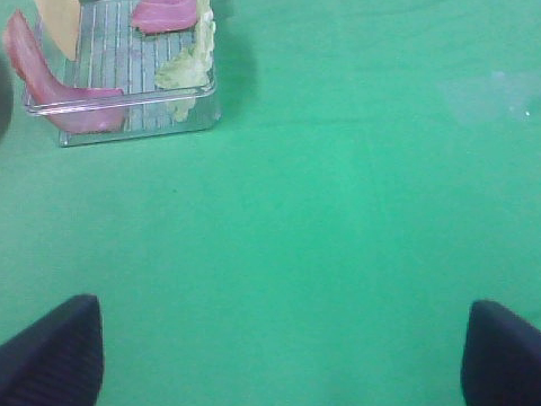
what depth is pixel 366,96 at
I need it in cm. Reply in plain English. The camera is separated from pixel 366,96 by 44.3 cm.
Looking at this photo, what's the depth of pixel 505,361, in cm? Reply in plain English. The distance between the camera and pixel 505,361 comes out to 10.2 cm.
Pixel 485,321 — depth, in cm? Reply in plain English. The depth at pixel 485,321 is 11.0 cm.
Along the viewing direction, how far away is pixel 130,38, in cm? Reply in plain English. The depth at pixel 130,38 is 49.0 cm.
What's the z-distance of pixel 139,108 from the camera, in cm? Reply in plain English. Looking through the camera, pixel 139,108 is about 40.5 cm away.
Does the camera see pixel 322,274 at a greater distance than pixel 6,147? no
